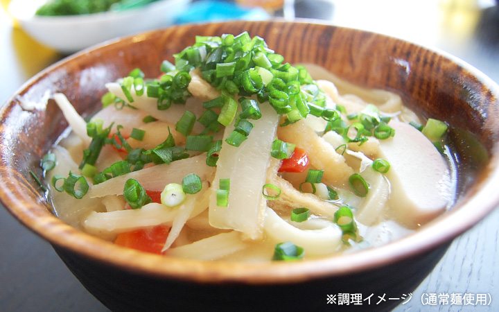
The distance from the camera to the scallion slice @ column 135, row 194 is 0.185 m.
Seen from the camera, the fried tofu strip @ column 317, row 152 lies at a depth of 0.196 m.
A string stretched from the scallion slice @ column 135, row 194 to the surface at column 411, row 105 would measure 0.118 m.
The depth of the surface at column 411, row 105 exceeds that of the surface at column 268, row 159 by 0.054 m.
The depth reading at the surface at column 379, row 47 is 0.251 m.
